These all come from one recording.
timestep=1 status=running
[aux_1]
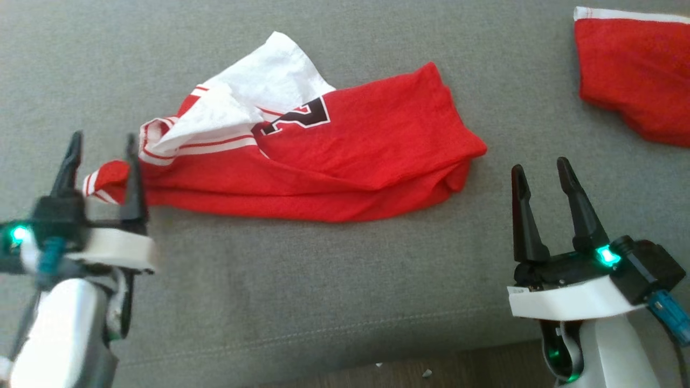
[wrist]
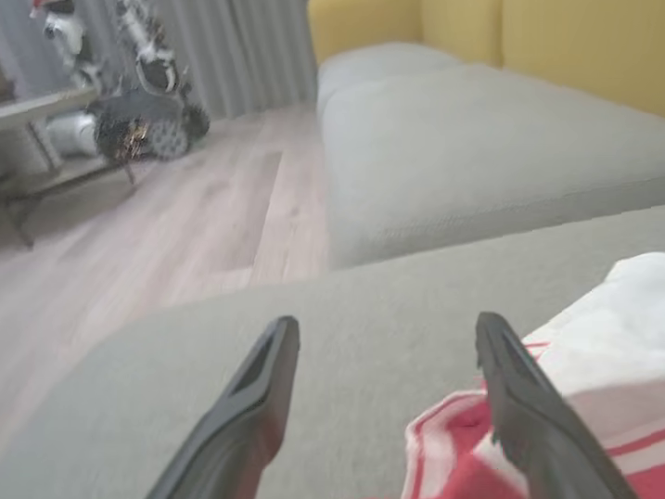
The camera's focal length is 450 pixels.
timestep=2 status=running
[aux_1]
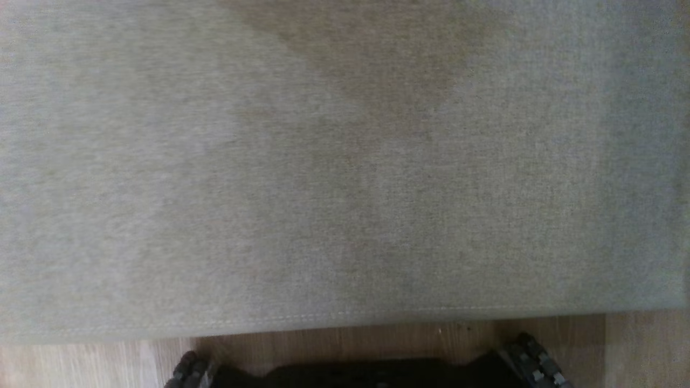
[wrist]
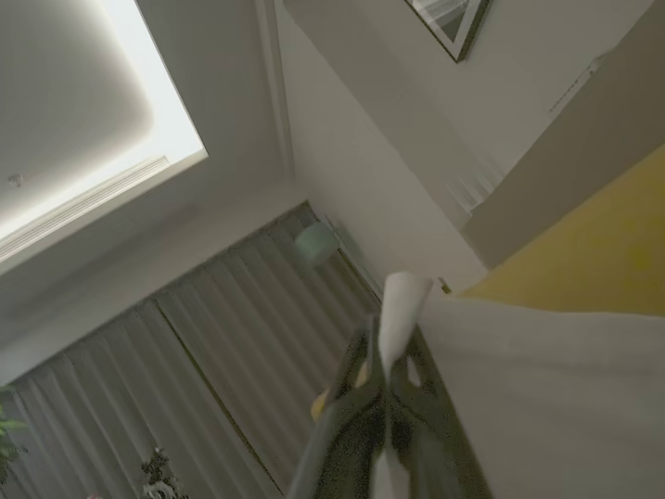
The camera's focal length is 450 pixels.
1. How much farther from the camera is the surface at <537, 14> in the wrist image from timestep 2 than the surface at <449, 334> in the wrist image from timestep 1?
986 mm
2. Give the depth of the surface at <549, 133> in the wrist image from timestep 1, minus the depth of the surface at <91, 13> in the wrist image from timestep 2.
-1402 mm
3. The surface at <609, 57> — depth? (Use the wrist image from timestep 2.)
roughly 855 mm
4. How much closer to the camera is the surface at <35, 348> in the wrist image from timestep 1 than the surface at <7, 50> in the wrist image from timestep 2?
858 mm
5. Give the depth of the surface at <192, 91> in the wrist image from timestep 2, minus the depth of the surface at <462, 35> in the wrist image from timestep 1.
780 mm
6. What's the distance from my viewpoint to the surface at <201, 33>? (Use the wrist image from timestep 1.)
roughly 3363 mm
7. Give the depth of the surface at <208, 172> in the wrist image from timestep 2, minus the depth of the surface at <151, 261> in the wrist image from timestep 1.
1788 mm
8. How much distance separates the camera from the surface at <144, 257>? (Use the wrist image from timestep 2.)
roughly 3625 mm
